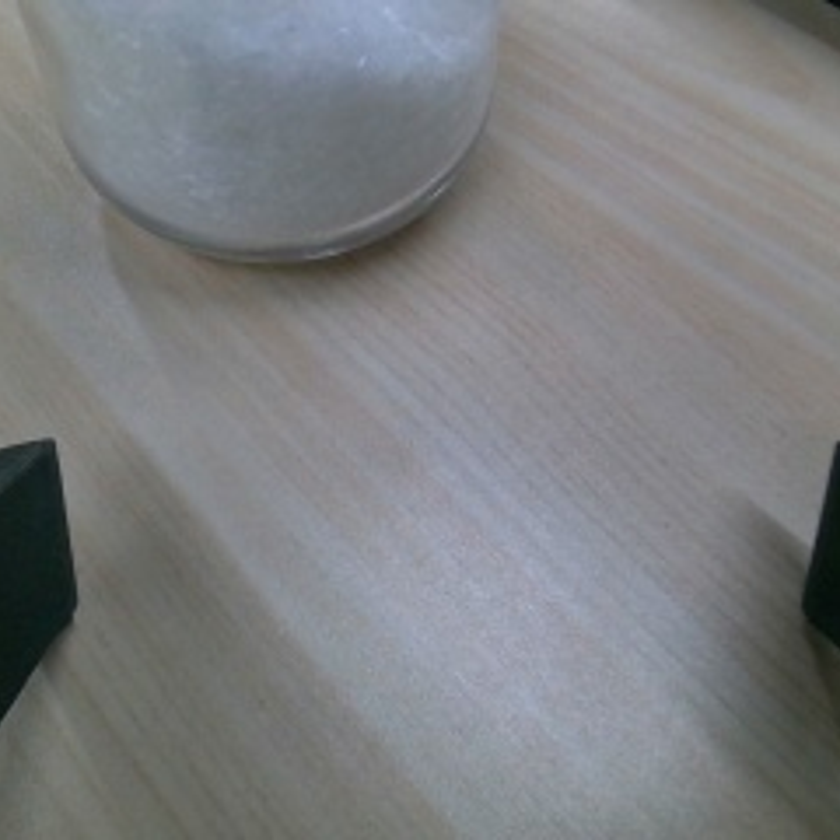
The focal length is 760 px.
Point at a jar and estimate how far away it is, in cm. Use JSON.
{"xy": [271, 117], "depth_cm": 12.7}
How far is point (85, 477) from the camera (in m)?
0.145
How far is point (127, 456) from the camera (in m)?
0.147
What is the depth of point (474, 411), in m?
0.152
